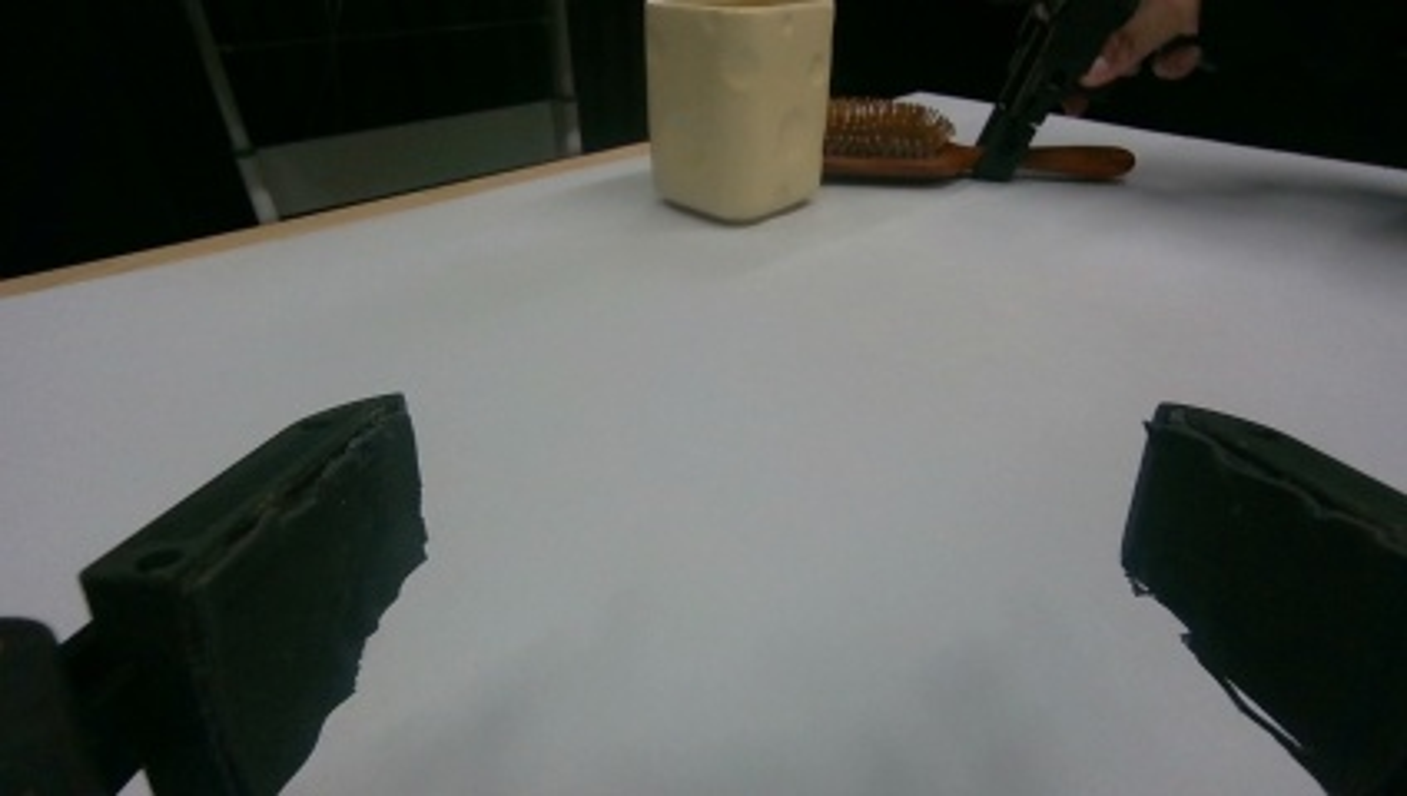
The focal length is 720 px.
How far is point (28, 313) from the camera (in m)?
0.33
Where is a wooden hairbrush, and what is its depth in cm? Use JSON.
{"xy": [890, 140], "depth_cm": 45.7}
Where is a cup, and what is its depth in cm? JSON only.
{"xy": [735, 51], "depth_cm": 35.6}
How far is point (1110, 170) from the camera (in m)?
0.47
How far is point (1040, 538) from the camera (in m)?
0.20
